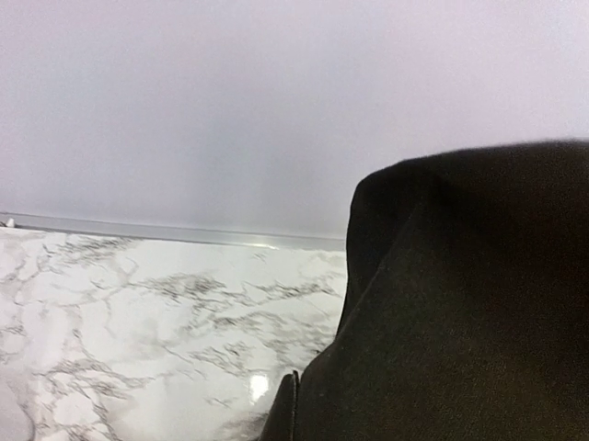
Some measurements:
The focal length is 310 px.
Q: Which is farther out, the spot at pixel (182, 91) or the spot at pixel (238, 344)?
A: The spot at pixel (238, 344)
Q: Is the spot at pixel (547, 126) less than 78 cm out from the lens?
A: Yes
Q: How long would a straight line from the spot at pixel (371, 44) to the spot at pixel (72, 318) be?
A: 45.7 cm
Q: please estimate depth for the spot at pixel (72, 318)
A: 30.3 cm
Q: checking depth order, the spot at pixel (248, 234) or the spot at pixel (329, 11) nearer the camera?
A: The spot at pixel (329, 11)
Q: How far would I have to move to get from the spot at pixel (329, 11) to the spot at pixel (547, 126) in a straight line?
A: 33.9 cm
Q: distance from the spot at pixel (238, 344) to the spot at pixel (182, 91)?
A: 28.5 cm
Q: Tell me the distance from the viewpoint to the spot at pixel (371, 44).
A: 25.7 cm
